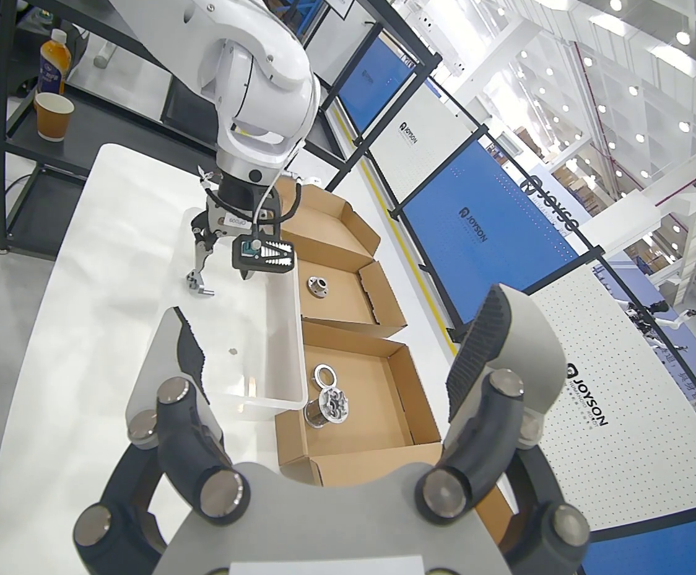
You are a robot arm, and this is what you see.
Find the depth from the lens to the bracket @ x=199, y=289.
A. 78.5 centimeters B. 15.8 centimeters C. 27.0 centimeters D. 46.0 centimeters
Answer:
D.
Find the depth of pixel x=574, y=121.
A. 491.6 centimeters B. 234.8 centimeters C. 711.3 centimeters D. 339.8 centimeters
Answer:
A.
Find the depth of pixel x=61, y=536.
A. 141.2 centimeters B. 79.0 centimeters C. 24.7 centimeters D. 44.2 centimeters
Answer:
C.
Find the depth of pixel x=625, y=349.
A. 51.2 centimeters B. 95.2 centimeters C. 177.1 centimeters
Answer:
C.
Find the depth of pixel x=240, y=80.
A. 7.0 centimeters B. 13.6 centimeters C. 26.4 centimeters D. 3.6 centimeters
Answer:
C.
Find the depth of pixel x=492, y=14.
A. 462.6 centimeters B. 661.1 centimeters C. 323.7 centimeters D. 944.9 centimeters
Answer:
A.
